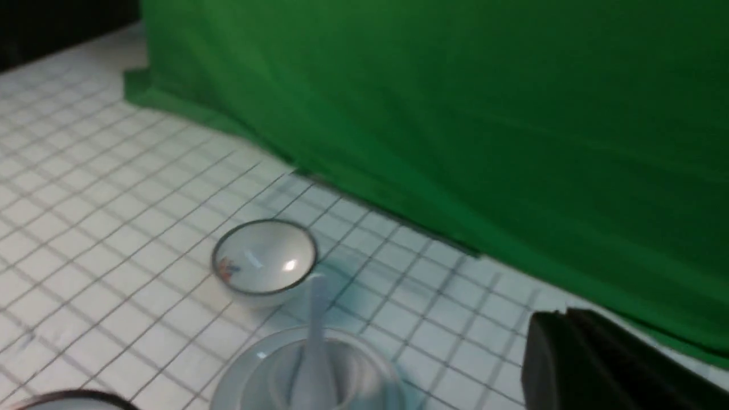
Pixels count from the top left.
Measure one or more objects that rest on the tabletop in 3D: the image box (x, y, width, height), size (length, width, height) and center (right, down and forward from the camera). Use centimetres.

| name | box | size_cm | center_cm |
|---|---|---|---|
| white bowl | [212, 219, 105, 89] | [11.2, 10.4, 5.4] | [-11.1, 7.4, 57.1] |

